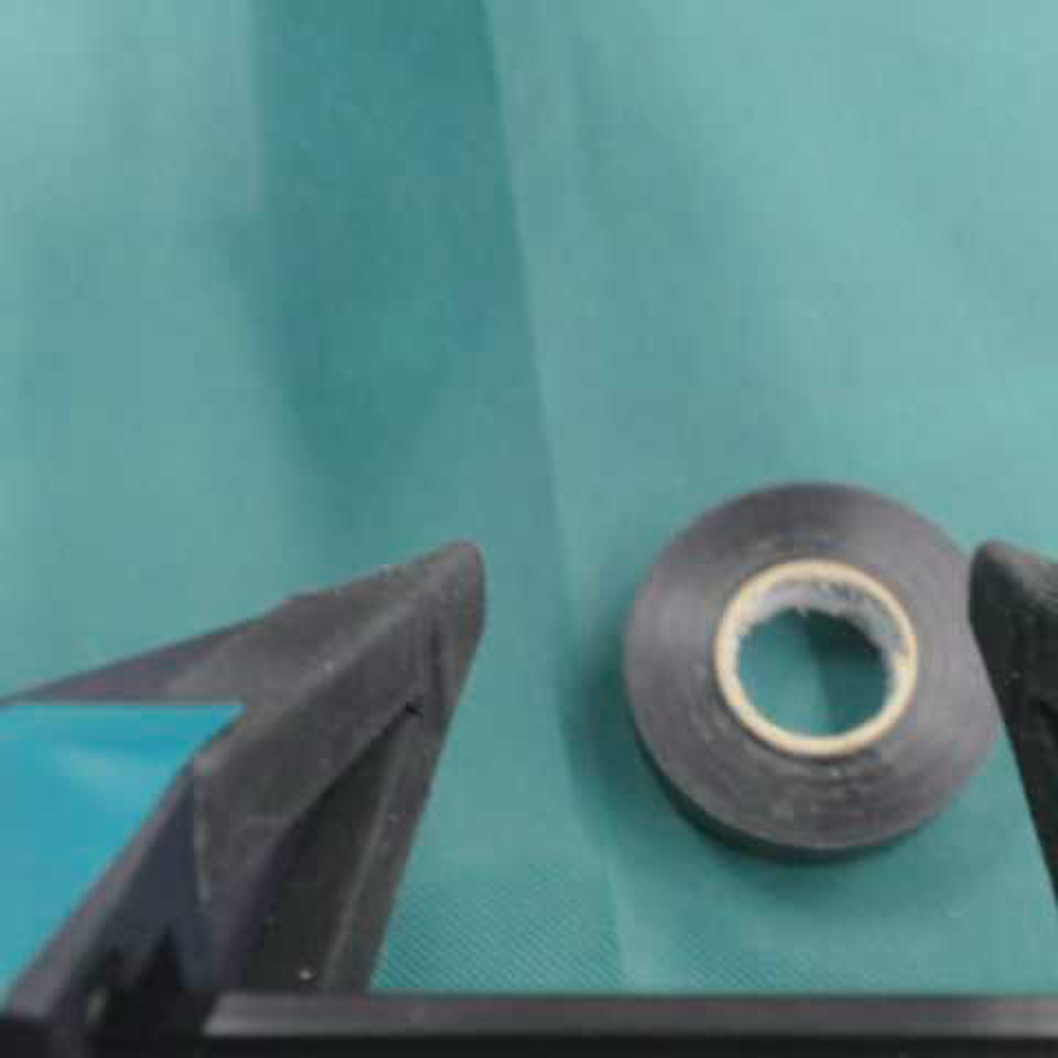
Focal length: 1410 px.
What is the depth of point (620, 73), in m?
0.332
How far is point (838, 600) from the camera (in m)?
0.271
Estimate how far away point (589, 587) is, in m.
0.276
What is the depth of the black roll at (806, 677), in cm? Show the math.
True span: about 7.0 cm
Endpoints: (772, 488), (839, 853)
Apparent span = sqrt((839 - 772)^2 + (853 - 488)^2) = 371 px
Depth = focal length * true span / apparent span = 1410 * 7.0 / 371 = 26.6 cm
